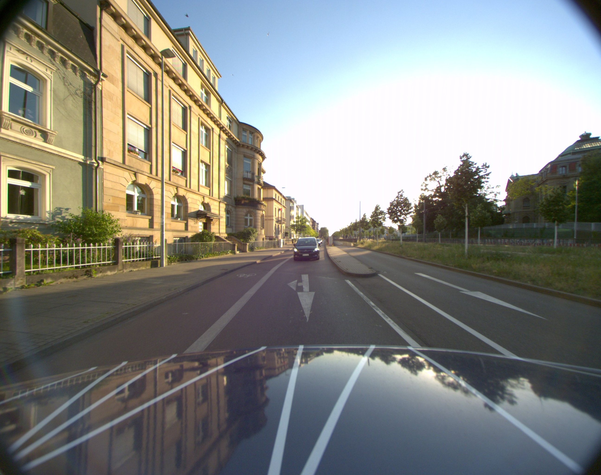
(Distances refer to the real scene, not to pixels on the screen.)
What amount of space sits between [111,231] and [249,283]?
26.1ft

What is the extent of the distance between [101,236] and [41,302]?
589 centimetres

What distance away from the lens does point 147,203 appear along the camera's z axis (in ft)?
45.7

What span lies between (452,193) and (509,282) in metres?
6.83

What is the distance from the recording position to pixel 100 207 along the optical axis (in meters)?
10.8

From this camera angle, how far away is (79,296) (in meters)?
5.57

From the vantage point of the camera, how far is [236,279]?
28.9 ft

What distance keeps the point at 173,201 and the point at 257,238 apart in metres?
11.8

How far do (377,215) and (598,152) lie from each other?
4587 centimetres

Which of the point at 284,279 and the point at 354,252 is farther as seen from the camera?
the point at 354,252

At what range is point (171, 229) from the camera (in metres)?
15.9

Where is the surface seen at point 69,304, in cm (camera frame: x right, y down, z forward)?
(-551, 153, 501)

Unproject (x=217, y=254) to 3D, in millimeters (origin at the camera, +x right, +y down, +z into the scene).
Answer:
(-6105, 1088, 15383)

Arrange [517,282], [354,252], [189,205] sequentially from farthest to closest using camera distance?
[354,252] → [189,205] → [517,282]

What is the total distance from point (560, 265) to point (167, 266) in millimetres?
16334

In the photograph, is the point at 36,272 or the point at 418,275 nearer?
the point at 36,272

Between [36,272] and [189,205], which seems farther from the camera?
[189,205]

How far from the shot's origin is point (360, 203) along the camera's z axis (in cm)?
4780

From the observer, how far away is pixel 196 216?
18.7 meters

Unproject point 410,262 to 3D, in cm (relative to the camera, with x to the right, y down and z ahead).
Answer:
(662, 140, 1279)

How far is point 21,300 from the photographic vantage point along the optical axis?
511 cm

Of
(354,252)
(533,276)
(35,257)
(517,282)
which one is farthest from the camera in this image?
(354,252)

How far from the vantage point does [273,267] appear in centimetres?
1224
